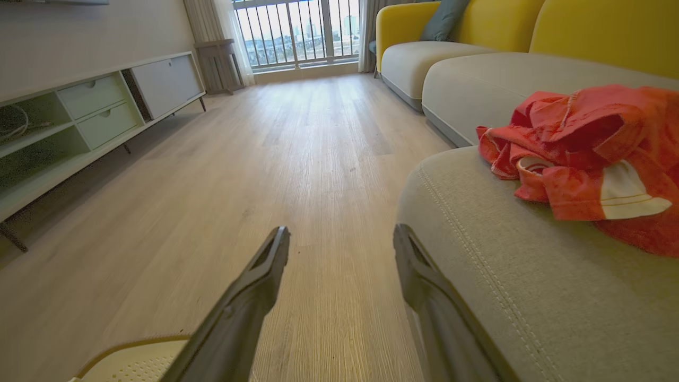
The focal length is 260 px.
Question: I'd like the distance from the camera to pixel (381,313). [m] A rough figure will do.
Answer: 0.6

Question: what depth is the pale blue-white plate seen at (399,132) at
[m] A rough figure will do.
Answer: Can't see any pale blue-white plate

Question: depth from camera for pixel (359,71)
[m] A rough figure will do.
Answer: 3.5

Question: Checking: how far is the low white sideboard seen at (90,111) from pixel (412,81)? [m] A rough figure will do.
Answer: 1.8

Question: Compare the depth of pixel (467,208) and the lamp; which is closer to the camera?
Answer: No lamp visible

Question: Any seat in view?
Answer: Yep

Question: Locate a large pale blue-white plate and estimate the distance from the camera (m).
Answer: No large pale blue-white plate visible

